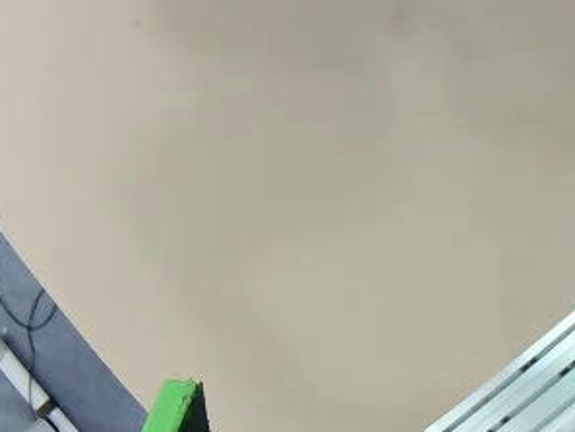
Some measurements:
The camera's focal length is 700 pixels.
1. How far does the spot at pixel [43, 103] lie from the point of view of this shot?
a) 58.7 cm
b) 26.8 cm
a
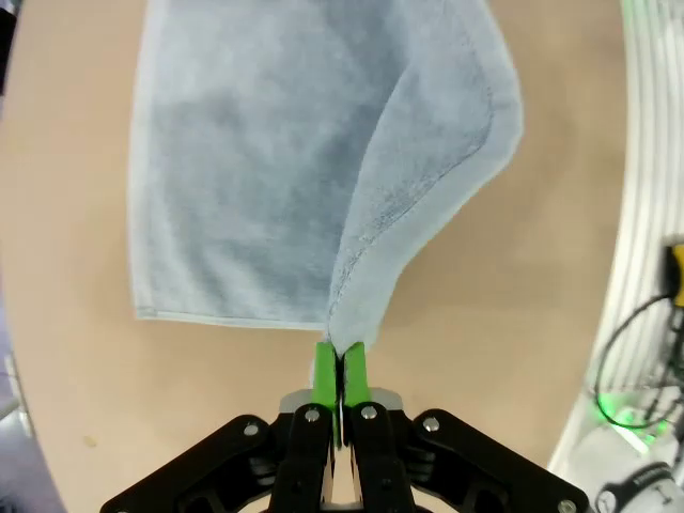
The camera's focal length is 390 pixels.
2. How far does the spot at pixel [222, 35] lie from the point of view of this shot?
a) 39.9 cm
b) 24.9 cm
b
